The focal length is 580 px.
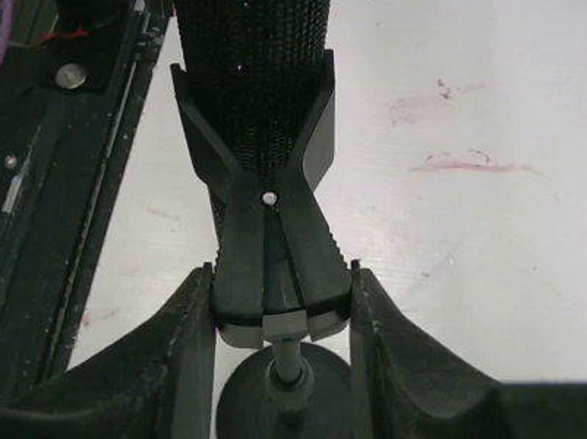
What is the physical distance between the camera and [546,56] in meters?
0.560

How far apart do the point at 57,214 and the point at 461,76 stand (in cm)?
39.2

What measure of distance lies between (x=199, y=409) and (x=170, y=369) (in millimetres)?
27

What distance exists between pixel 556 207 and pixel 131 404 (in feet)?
1.581

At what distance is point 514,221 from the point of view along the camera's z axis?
18.87 inches

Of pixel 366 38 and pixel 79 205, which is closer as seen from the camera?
pixel 79 205

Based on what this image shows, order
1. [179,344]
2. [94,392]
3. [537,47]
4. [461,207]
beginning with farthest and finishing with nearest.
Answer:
[537,47] → [461,207] → [179,344] → [94,392]

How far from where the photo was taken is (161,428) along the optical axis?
0.083 m

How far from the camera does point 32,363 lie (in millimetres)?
434

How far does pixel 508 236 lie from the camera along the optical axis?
473 millimetres

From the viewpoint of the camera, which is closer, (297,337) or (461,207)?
(297,337)

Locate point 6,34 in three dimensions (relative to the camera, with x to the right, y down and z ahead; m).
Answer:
(-0.277, -0.179, 0.556)

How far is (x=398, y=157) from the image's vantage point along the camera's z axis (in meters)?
0.510

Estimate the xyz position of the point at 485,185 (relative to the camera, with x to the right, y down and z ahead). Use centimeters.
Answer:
(16.7, -3.0, 49.5)

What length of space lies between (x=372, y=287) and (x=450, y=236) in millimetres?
362

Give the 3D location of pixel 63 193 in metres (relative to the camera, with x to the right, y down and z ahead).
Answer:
(-0.198, -0.022, 0.500)

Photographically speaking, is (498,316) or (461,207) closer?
(498,316)

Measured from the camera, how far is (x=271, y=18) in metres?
0.127

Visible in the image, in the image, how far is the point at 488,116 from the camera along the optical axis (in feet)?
1.732

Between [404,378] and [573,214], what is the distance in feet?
1.508

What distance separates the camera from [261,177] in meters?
0.156

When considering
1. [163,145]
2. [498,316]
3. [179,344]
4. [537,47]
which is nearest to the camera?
[179,344]

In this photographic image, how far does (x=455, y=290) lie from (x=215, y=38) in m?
0.365
